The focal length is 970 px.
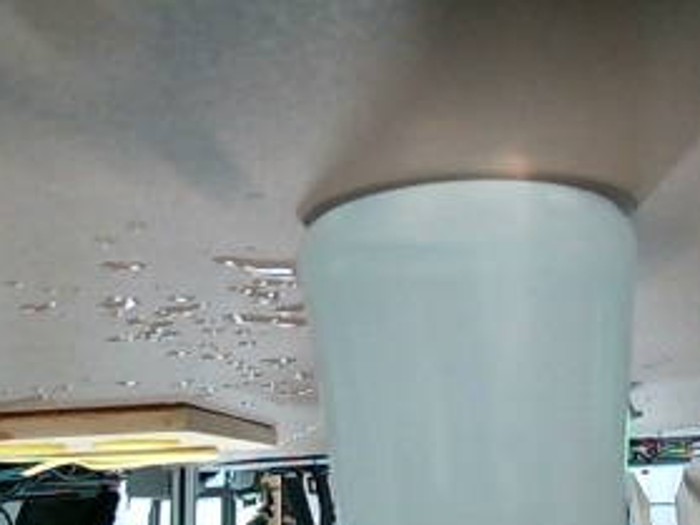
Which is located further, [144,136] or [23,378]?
[23,378]

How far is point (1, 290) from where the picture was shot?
0.867 feet

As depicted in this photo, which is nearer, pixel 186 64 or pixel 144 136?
pixel 186 64

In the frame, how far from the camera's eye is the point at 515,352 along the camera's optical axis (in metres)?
0.17

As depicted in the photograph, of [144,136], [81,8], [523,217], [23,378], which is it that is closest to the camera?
[81,8]

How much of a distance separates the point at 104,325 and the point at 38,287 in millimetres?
65

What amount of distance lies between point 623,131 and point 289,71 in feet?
0.18

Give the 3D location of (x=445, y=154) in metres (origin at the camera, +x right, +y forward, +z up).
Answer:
(0.016, 0.161, 0.018)

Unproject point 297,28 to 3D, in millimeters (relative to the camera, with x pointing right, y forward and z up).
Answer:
(-6, 114, 27)

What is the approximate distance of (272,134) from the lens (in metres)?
0.15

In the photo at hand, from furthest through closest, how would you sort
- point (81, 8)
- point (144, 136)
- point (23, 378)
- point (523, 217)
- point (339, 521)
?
point (23, 378)
point (339, 521)
point (523, 217)
point (144, 136)
point (81, 8)

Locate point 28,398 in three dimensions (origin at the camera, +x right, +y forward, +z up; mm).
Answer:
(-166, 547, -70)

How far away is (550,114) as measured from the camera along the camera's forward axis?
0.14m

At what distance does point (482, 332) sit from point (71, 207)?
7.9 cm

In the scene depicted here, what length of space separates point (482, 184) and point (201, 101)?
0.06 meters

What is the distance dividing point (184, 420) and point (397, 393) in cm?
47.2

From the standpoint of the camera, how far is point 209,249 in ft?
0.74

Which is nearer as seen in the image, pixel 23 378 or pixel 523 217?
pixel 523 217

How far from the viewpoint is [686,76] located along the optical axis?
12.8 centimetres

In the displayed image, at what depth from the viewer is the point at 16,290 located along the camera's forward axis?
10.44 inches

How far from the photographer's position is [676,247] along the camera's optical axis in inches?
9.32

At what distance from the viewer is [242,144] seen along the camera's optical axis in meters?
0.16
